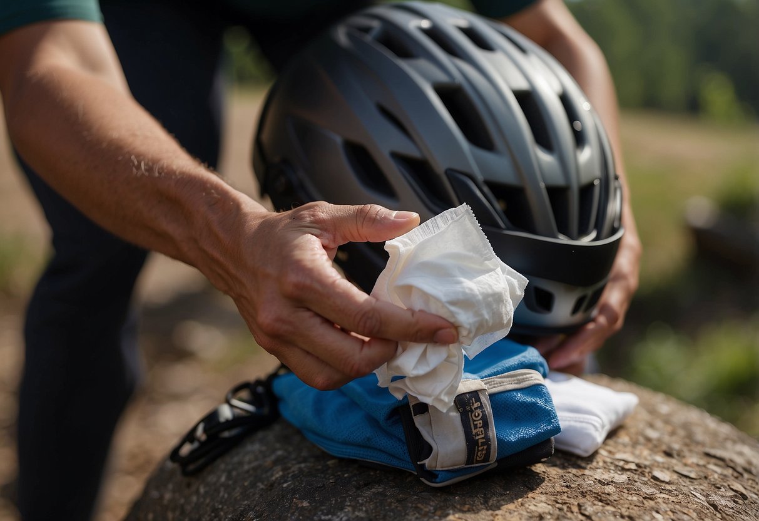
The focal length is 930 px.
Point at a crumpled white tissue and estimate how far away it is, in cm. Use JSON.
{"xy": [450, 294], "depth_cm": 45.5}
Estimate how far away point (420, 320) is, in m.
0.453
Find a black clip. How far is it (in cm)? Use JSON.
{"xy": [227, 424], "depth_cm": 61.9}
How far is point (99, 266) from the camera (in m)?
0.678
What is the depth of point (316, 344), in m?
0.460
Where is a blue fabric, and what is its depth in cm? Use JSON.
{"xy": [380, 421], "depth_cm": 52.9}
